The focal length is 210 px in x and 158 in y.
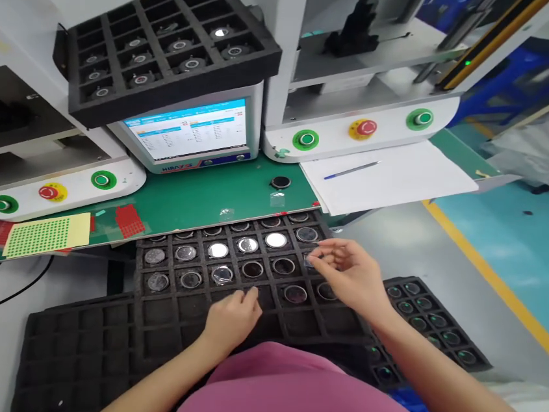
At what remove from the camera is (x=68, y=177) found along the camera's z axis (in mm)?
386

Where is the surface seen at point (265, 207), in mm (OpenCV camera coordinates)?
(-23, 6, 478)

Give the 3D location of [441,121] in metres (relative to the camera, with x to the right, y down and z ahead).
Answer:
(0.347, -0.241, 0.580)

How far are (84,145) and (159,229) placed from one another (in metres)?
0.332

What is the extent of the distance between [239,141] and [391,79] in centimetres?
38.6

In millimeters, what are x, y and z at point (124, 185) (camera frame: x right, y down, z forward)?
(-352, -67, 425)

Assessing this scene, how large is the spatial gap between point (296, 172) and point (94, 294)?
0.977 metres

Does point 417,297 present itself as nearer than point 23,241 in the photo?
No

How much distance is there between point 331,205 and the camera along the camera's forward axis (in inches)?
19.49

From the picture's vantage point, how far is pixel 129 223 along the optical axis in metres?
0.422

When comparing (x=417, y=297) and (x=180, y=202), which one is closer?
(x=180, y=202)

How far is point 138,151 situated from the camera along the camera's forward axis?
1.304 ft

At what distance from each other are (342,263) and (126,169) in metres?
0.499

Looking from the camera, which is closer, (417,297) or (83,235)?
(83,235)

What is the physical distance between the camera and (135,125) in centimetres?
33.4

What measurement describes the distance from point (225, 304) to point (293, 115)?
51.8 centimetres

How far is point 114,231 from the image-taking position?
1.335ft

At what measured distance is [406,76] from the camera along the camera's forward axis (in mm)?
570

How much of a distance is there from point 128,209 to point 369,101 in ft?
2.112

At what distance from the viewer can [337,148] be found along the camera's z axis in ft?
1.759

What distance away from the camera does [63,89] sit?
0.254 meters
